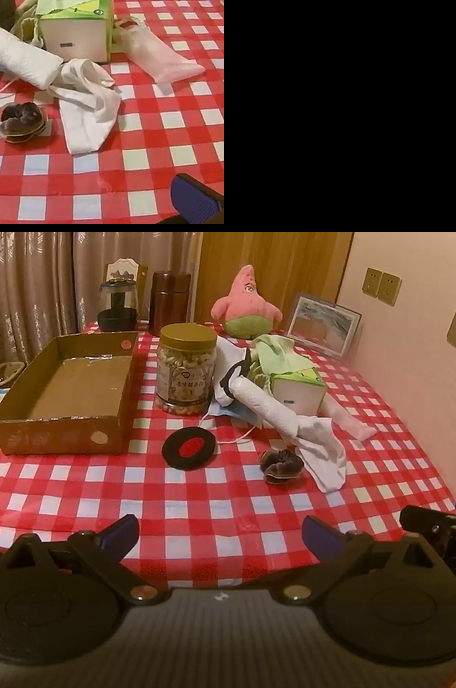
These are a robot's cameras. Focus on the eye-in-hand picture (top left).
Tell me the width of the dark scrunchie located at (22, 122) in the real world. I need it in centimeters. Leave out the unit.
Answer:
5.4
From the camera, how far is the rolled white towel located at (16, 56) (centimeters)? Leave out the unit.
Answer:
36.2
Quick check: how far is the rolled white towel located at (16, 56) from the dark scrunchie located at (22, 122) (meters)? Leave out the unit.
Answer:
0.087
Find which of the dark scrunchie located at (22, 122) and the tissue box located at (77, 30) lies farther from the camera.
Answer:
tissue box
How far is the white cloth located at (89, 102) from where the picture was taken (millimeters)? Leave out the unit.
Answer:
365
